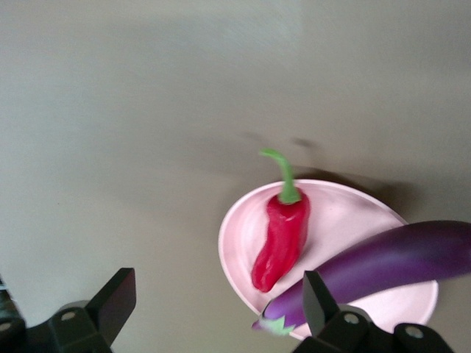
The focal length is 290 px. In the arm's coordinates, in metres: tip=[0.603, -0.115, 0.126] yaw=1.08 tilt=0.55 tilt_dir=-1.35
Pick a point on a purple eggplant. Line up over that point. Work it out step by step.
Purple eggplant: pixel (383, 268)
Going straight down, the gripper lands at: (271, 211)
Offset right in the image ~ 0.089 m
Offset up in the image ~ -0.017 m
Image right, in the arm's axes = (cos(yaw), sin(yaw)) = (cos(1.08), sin(1.08)) = (0.471, 0.882)
Image up, in the arm's axes = (-sin(yaw), cos(yaw)) = (-0.882, 0.471)
Move = offset right * image right + offset up * image up = 0.089 * (0.471, 0.882) + (-0.017) * (-0.882, 0.471) = (0.057, 0.070) m
Goal = tip + move = (0.603, -0.115) + (0.057, 0.070) = (0.660, -0.045) m
Distance to move = sqrt(0.057**2 + 0.070**2) = 0.090 m
Lined up already (within 0.02 m)? 0.090 >= 0.02, so no
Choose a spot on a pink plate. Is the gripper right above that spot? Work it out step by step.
Pink plate: pixel (353, 213)
Going straight down, the gripper lands at: (271, 211)
Offset right in the image ~ 0.063 m
Offset up in the image ~ -0.008 m
Image right, in the arm's axes = (cos(yaw), sin(yaw)) = (cos(1.08), sin(1.08)) = (0.471, 0.882)
Image up, in the arm's axes = (-sin(yaw), cos(yaw)) = (-0.882, 0.471)
Move = offset right * image right + offset up * image up = 0.063 * (0.471, 0.882) + (-0.008) * (-0.882, 0.471) = (0.037, 0.052) m
Goal = tip + move = (0.603, -0.115) + (0.037, 0.052) = (0.640, -0.063) m
Distance to move = sqrt(0.037**2 + 0.052**2) = 0.064 m
Lined up (within 0.02 m)? 0.064 >= 0.02, so no
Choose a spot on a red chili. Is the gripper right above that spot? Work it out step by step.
Red chili: pixel (283, 235)
Going straight down, the gripper lands at: (271, 211)
Offset right in the image ~ 0.011 m
Offset up in the image ~ -0.021 m
Image right, in the arm's axes = (cos(yaw), sin(yaw)) = (cos(1.08), sin(1.08)) = (0.471, 0.882)
Image up, in the arm's axes = (-sin(yaw), cos(yaw)) = (-0.882, 0.471)
Move = offset right * image right + offset up * image up = 0.011 * (0.471, 0.882) + (-0.021) * (-0.882, 0.471) = (0.024, 0.000) m
Goal = tip + move = (0.603, -0.115) + (0.024, 0.000) = (0.627, -0.115) m
Distance to move = sqrt(0.024**2 + 0.000**2) = 0.024 m
Lined up (within 0.02 m)? 0.024 >= 0.02, so no
